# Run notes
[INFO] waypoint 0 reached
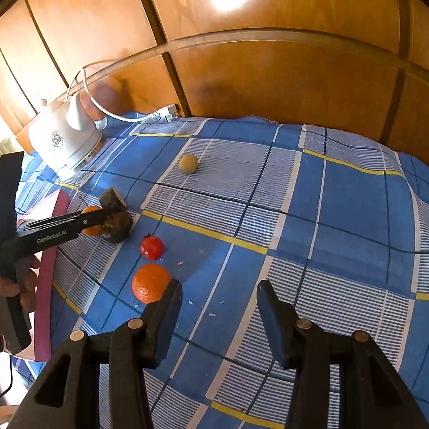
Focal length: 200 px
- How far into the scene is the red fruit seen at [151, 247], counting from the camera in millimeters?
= 202
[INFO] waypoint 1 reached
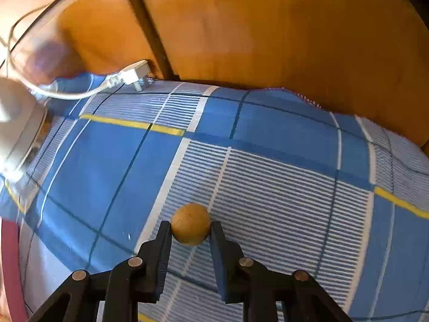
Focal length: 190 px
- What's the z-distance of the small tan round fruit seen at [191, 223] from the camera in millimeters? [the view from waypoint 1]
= 110
